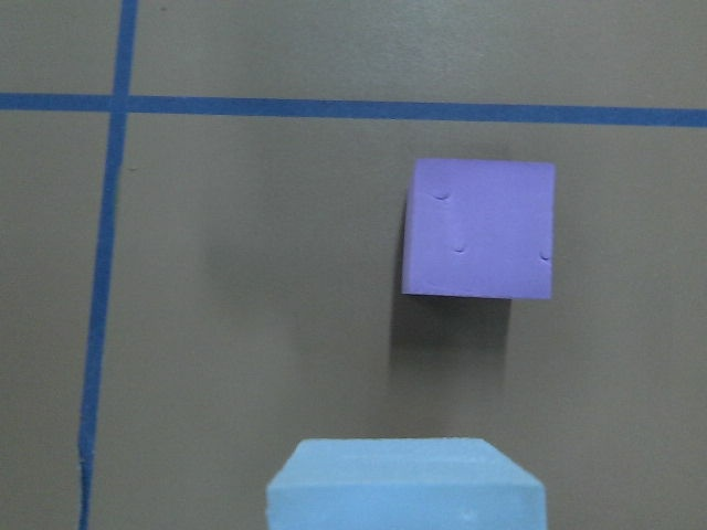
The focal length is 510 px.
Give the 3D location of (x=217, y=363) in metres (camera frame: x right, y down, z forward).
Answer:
(-0.076, 0.056, 0.283)

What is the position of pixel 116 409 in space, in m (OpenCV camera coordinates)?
(-0.132, 0.081, 0.284)

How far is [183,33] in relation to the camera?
11.59 inches

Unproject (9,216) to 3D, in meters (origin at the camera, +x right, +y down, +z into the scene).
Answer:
(-0.198, -0.027, 0.292)

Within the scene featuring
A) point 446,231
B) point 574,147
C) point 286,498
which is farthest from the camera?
point 574,147

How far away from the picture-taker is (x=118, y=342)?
286mm

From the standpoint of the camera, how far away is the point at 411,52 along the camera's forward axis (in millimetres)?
288

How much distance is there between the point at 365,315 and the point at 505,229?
95 mm

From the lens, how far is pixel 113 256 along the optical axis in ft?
0.947

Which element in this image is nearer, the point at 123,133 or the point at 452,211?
the point at 452,211

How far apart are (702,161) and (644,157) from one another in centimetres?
3.1

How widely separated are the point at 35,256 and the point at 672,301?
0.355 metres

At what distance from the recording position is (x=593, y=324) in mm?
276

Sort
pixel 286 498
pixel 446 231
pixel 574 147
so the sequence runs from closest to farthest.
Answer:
1. pixel 286 498
2. pixel 446 231
3. pixel 574 147

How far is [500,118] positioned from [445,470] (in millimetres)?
218

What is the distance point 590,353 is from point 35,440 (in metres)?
0.310

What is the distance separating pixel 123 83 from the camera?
11.58 inches

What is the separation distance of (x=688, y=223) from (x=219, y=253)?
25.9 cm

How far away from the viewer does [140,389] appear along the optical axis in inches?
11.17

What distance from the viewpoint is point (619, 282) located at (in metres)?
0.277

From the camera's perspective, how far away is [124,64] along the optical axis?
0.295 m

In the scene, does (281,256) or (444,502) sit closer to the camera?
(444,502)

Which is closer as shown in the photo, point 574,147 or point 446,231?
point 446,231
